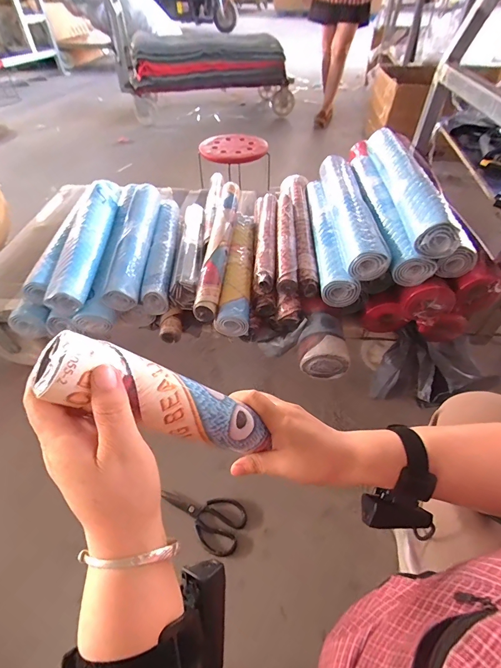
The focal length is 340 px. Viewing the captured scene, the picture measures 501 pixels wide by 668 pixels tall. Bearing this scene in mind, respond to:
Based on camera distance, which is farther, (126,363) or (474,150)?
(474,150)

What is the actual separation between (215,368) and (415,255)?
632mm

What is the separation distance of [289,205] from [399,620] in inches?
34.11

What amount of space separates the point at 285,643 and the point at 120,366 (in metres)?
0.727

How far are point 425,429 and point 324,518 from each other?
50.5 cm

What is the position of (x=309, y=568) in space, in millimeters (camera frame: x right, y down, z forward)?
(126, 507, 731)

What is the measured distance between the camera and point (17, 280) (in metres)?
0.927

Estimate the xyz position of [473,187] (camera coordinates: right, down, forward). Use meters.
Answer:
(1.041, -0.683, 1.581)

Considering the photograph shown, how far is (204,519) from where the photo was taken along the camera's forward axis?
0.790 metres

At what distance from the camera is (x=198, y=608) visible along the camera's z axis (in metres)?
0.259

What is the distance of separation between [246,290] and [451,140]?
4.846ft

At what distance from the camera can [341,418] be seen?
0.959m

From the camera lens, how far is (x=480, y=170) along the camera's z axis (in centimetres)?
124.3

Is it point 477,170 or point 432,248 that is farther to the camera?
point 477,170

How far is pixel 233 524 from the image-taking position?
780mm

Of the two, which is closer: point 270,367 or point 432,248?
point 432,248

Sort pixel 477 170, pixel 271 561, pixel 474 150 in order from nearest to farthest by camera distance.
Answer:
pixel 271 561
pixel 477 170
pixel 474 150

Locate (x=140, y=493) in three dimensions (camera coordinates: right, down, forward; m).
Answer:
(-0.073, 0.105, 0.223)

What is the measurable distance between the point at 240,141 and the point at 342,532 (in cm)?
170.6

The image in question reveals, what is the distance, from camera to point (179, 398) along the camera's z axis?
280 millimetres

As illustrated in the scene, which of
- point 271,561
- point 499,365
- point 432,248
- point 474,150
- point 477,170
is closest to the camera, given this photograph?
point 432,248

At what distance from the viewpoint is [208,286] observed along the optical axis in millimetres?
713

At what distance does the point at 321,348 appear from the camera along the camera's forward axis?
66.7 cm
